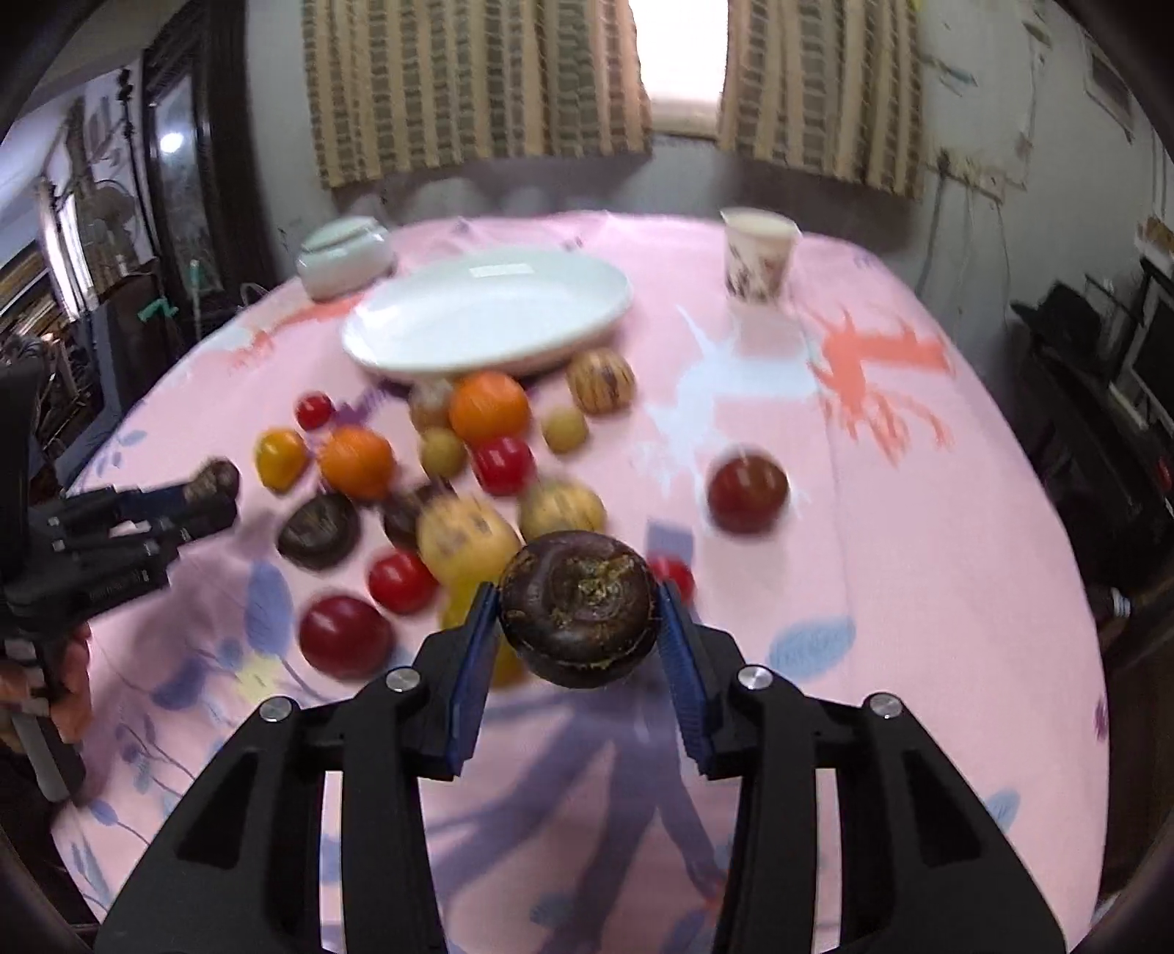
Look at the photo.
<question>Which one is more in the foreground, the red cherry tomato at [401, 584] or the dark chestnut at [580, 610]? Use a full sentence.</question>
<answer>Between the red cherry tomato at [401, 584] and the dark chestnut at [580, 610], the one that comes first in depth is the dark chestnut.</answer>
<question>90 millimeters of clearance, enough for the dark chestnut at [580, 610]? (Y/N)</question>
<answer>Y</answer>
